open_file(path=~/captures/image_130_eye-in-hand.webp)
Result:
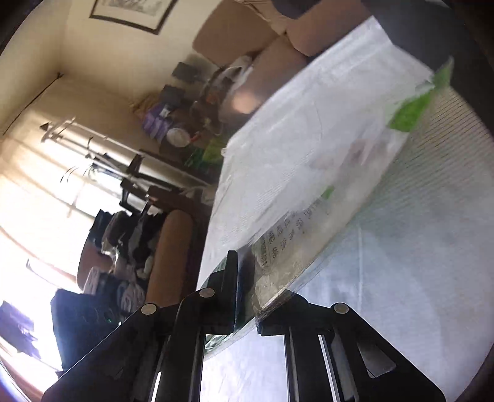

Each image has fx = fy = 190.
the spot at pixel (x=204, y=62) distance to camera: 133.1 centimeters.
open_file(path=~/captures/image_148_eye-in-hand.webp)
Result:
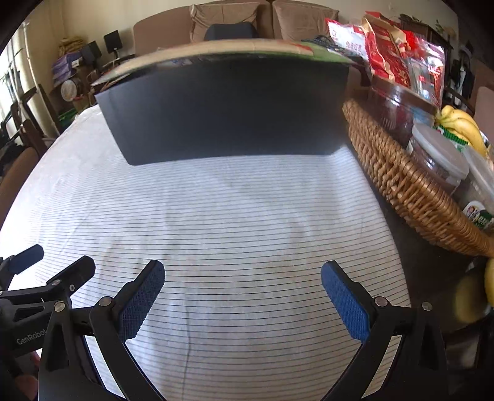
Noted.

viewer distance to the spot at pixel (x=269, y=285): 13.2 centimeters.
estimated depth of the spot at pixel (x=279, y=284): 13.2 centimeters.
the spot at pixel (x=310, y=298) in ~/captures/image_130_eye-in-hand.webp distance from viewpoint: 17.0 centimeters.
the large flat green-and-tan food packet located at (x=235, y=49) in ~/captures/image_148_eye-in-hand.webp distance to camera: 13.3 centimeters.
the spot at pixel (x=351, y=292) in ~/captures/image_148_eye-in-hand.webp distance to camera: 7.1 centimeters.
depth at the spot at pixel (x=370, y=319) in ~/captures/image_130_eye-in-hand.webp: 10.8 centimeters.
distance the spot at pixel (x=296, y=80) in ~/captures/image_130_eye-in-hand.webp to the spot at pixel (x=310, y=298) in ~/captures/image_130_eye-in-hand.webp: 43.4 centimeters.
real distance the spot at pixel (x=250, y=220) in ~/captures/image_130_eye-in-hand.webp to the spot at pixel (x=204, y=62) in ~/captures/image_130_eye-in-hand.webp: 169.9 centimeters.
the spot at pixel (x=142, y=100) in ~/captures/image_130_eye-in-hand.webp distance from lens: 162.5 centimeters.
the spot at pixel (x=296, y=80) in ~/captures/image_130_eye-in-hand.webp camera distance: 36.1 centimeters.
